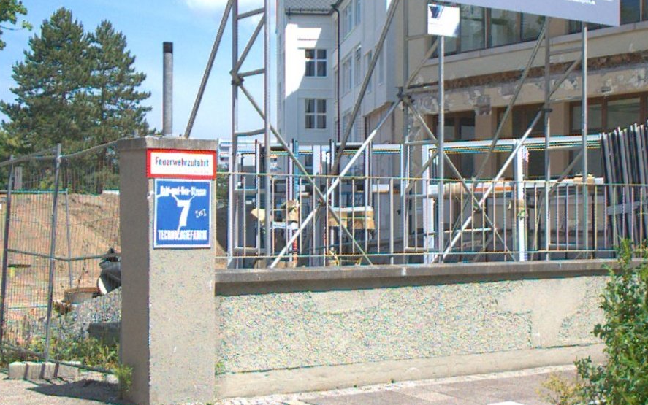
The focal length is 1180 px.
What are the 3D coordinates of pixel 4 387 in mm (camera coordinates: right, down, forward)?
(-2729, 1502, 9975)

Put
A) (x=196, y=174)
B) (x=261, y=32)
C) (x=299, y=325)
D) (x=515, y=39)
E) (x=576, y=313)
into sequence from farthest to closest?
(x=515, y=39) > (x=576, y=313) > (x=261, y=32) > (x=299, y=325) > (x=196, y=174)

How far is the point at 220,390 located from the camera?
920 centimetres

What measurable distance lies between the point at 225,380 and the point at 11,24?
26837 millimetres

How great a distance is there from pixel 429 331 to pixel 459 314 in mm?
388

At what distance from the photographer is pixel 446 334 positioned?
1058 centimetres

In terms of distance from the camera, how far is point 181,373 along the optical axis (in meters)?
8.93

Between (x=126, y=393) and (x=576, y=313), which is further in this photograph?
(x=576, y=313)

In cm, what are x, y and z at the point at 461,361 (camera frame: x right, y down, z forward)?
(125, 138, 1069)

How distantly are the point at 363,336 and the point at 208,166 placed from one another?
208cm

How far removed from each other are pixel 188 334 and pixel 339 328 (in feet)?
4.91

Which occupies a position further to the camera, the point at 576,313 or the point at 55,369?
the point at 576,313

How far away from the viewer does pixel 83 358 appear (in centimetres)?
1121

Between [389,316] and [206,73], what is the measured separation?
2823 millimetres

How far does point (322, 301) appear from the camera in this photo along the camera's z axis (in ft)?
32.2

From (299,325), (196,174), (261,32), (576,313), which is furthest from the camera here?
(576,313)

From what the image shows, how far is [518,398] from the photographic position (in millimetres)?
9594

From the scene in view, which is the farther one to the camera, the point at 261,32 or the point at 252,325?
the point at 261,32

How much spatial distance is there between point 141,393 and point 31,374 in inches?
77.3

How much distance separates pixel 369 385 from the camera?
10052mm

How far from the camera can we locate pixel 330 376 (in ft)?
32.3

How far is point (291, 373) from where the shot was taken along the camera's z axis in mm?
9641

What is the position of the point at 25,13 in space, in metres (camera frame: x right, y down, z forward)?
(-8.72, -5.28, 34.56)
